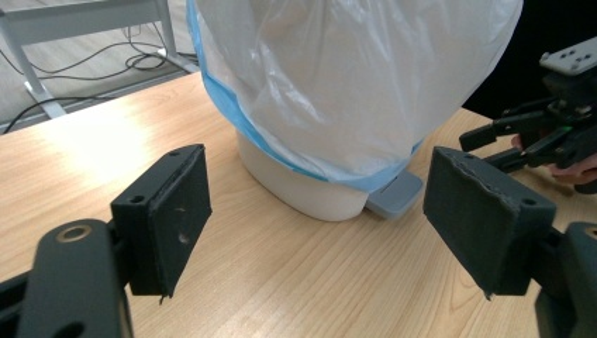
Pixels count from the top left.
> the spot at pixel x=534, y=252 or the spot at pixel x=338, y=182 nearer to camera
the spot at pixel x=534, y=252
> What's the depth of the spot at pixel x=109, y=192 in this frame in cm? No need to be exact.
~31 centimetres
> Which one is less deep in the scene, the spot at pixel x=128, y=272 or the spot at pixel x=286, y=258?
the spot at pixel x=128, y=272
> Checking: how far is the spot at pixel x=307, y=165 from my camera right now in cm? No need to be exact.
~24 centimetres
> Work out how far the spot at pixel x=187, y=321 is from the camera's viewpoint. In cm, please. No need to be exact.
~23 centimetres
